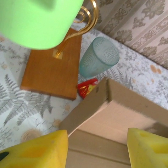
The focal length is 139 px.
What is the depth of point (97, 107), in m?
0.176
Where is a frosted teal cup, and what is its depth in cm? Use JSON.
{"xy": [97, 57], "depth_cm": 29.3}
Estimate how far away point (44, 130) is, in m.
0.278
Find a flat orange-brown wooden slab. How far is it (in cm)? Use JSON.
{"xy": [52, 71], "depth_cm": 31.6}
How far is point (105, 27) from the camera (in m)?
0.495
